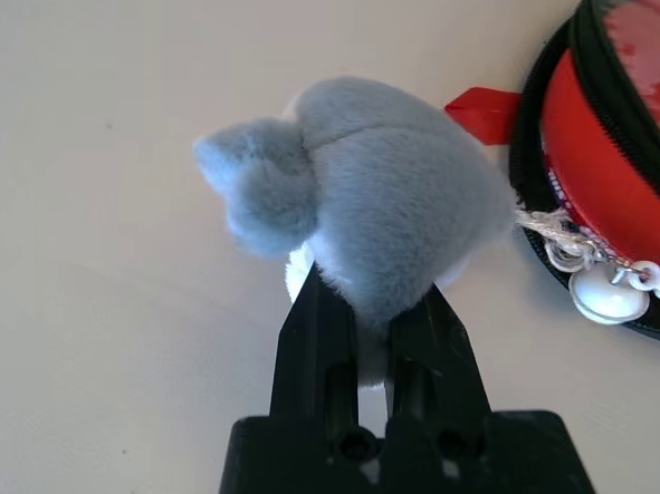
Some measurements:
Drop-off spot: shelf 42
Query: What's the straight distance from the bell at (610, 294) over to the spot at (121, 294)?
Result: Looks like 17.7 centimeters.
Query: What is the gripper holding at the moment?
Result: A fluffy grey-blue plush.
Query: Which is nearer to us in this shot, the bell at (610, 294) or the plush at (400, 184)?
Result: Going with the plush.
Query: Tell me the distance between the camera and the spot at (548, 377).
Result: Depth: 15.0 centimeters.
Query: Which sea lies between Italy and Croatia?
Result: The Adriatic Sea lies between Italy and Croatia.
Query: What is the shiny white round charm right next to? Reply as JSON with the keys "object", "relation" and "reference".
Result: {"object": "white round charm", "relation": "next to", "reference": "red case with black zipper edging"}
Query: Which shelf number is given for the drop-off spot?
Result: The drop-off spot is shelf 42.
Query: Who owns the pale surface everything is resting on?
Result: I can't tell from the photo who owns that surface.
